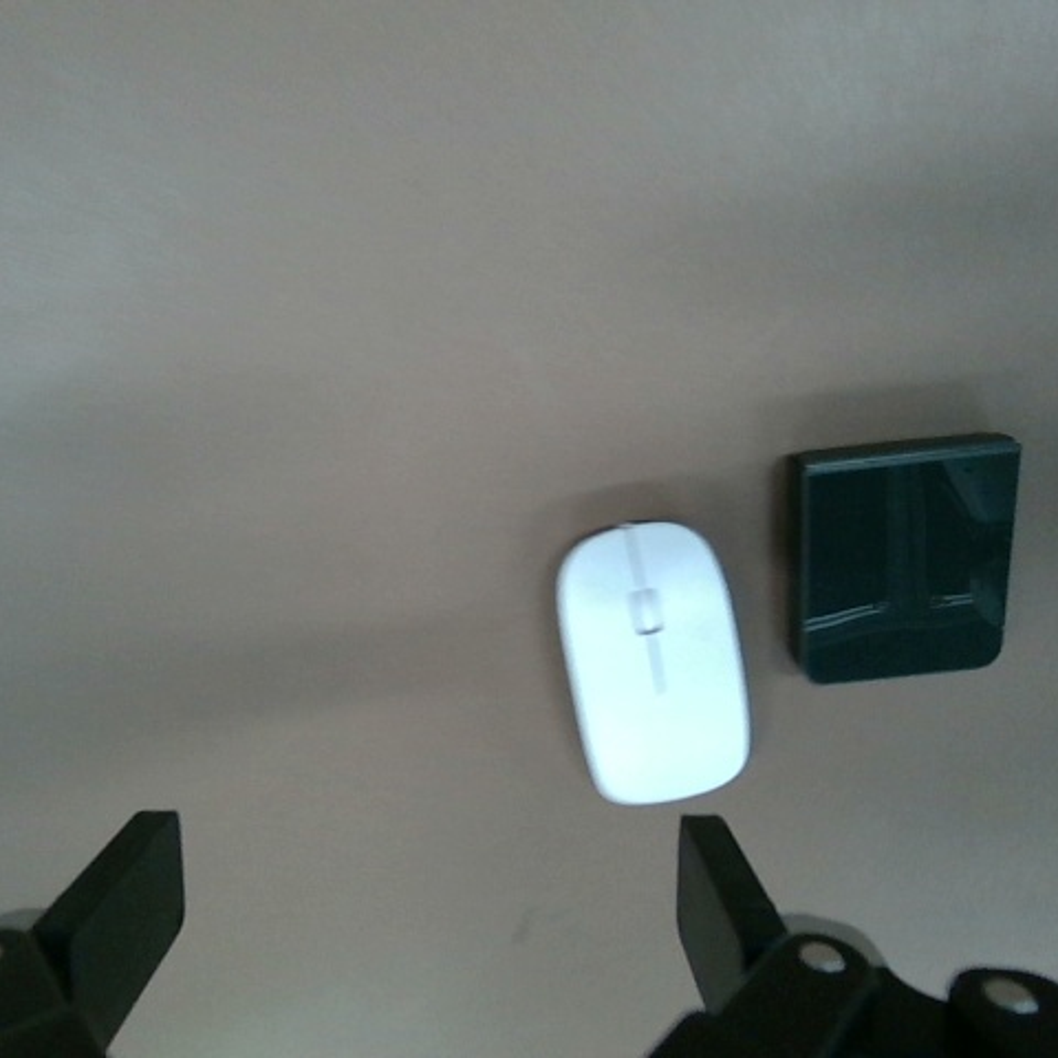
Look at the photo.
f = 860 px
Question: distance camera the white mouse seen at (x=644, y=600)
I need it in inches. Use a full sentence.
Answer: Looking through the camera, the white mouse seen at (x=644, y=600) is about 11.4 inches away.

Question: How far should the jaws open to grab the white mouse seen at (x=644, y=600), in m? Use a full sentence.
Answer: In reality, the white mouse seen at (x=644, y=600) is 0.059 meters wide.

